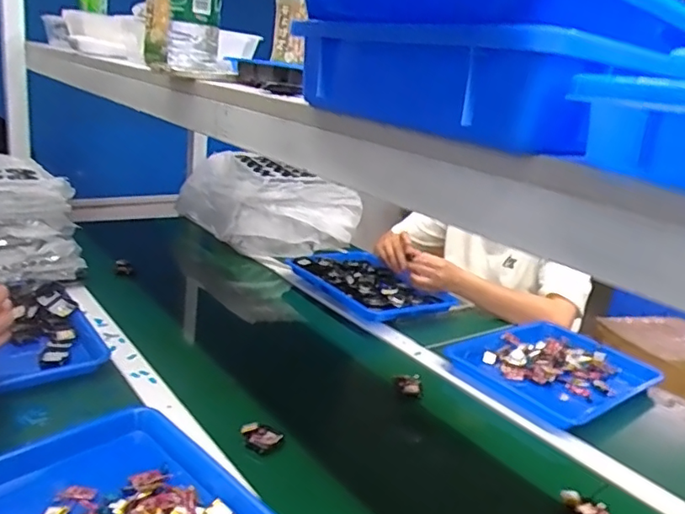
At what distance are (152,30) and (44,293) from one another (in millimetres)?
471

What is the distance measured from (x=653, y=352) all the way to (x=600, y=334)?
0.199 m

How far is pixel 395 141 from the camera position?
41.5 cm

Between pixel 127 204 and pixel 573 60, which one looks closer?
pixel 573 60

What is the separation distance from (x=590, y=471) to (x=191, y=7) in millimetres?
747

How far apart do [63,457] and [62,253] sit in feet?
1.635

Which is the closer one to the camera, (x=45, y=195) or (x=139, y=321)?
(x=45, y=195)

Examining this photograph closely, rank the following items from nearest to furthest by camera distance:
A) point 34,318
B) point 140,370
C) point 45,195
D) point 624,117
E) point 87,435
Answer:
point 624,117
point 87,435
point 140,370
point 34,318
point 45,195

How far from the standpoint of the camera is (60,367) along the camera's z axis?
78.0 cm

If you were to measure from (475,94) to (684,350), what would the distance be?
2.316 metres

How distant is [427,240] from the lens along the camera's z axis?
139.6 cm

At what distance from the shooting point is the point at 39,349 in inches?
32.01

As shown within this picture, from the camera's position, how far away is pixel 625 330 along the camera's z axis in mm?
2306

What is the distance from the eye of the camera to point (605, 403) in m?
0.874

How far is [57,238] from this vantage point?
3.365ft

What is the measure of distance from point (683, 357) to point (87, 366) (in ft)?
7.174

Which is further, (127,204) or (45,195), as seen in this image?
(127,204)

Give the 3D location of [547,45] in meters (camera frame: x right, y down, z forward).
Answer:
(0.103, -0.106, 0.285)

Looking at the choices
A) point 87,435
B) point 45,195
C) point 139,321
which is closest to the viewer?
point 87,435

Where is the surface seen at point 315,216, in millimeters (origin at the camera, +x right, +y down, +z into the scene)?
(-63, -95, 1358)

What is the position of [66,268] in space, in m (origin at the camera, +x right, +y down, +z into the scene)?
(-0.497, 0.020, 1.023)

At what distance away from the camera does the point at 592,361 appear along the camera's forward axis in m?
0.971

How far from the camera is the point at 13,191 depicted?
0.973 meters
